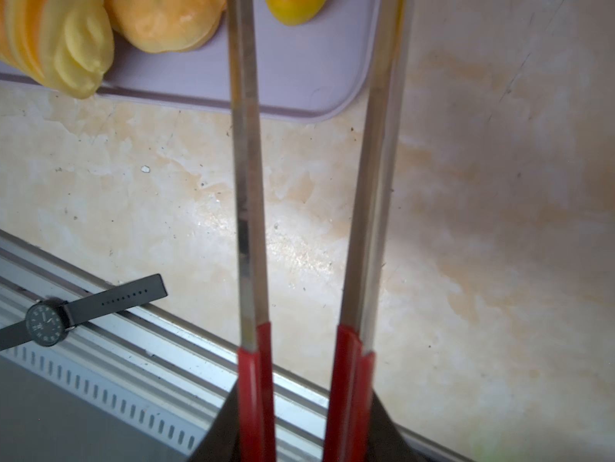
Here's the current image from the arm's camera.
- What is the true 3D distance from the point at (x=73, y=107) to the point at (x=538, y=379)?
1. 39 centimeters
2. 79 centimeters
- 1
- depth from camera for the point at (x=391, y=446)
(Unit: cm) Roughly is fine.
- 6 centimeters
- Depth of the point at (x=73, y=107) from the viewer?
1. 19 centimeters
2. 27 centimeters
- 1
